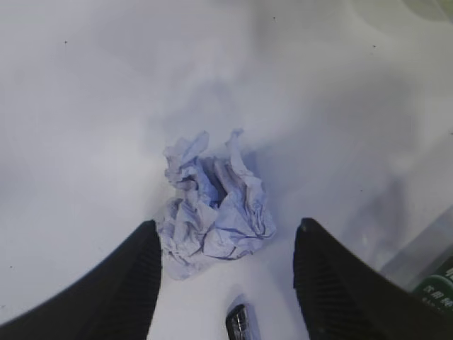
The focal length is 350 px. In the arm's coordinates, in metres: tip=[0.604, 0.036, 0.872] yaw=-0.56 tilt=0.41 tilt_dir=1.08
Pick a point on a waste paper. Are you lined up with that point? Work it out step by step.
Waste paper: pixel (213, 205)
Where the gripper would land: (225, 209)
Offset right in the image ≈ -0.006 m
Offset up in the image ≈ 0.001 m
Image right, in the arm's axes = (cos(yaw), sin(yaw)) = (cos(-0.56), sin(-0.56)) = (0.847, -0.531)
Image up, in the arm's axes = (-sin(yaw), cos(yaw)) = (0.531, 0.847)
Move = offset right · image right + offset up · image up = -0.006 · (0.847, -0.531) + 0.001 · (0.531, 0.847) = (-0.005, 0.004) m
Goal = tip + move = (0.604, 0.036) + (-0.005, 0.004) = (0.599, 0.040) m
Length of the move = √((-0.005)² + 0.004²) = 0.006 m
Lined up (within 0.02 m)? 0.006 < 0.02, so yes
